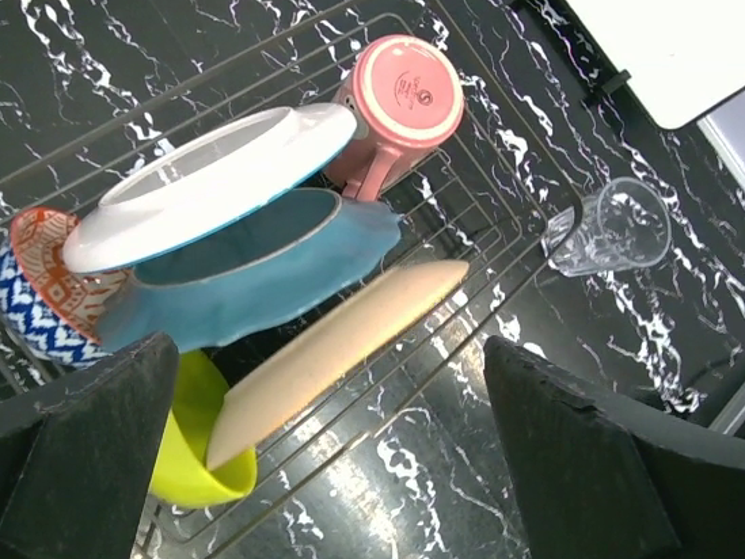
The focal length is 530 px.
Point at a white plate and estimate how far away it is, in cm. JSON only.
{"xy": [225, 174], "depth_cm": 27.1}
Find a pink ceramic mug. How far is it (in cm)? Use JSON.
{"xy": [400, 90], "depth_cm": 37.4}
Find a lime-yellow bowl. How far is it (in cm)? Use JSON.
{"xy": [183, 483], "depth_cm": 29.7}
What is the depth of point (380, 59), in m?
0.37
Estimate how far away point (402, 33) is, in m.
0.55
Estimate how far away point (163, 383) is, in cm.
13.7
